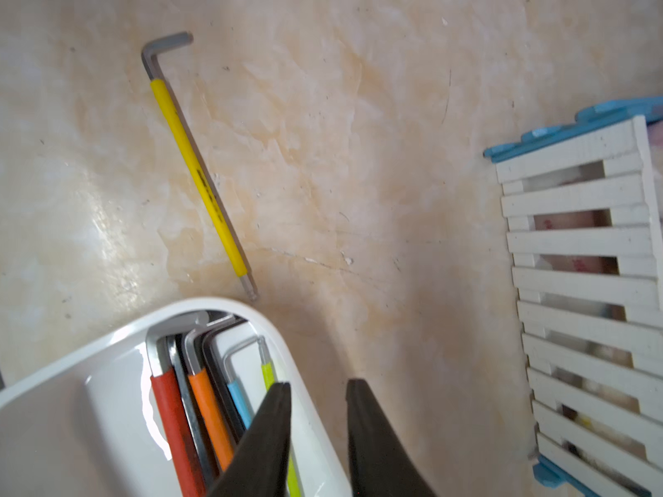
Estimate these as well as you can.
**Determine whether the spot at (485, 386) is positioned farther from the camera than the white storage box located at (44, 408).
Options: No | Yes**
Yes

**How far away from the viewer does the yellow-sleeved hex key located at (199, 172) sit?
Options: 14.7 inches | 7.7 inches**
7.7 inches

**how far is it the spot at (393, 222) to the yellow-sleeved hex key located at (199, 172)
Options: 0.8 inches | 3.2 inches | 1.6 inches | 6.3 inches**
6.3 inches

**Am I right that the spot at (402, 188) is closer to the camera than the spot at (207, 411), or not?
Options: Yes | No**
No

**Is the spot at (20, 198) or the spot at (562, 47) the nearer one?
Options: the spot at (562, 47) | the spot at (20, 198)**
the spot at (20, 198)

**Depth of the spot at (393, 222) from the viewer?
Options: 25.2 inches | 15.7 inches | 9.8 inches | 40.4 inches**
9.8 inches

**From the camera, how far is the spot at (594, 426)?
Options: 4.8 inches | 9.7 inches**
9.7 inches

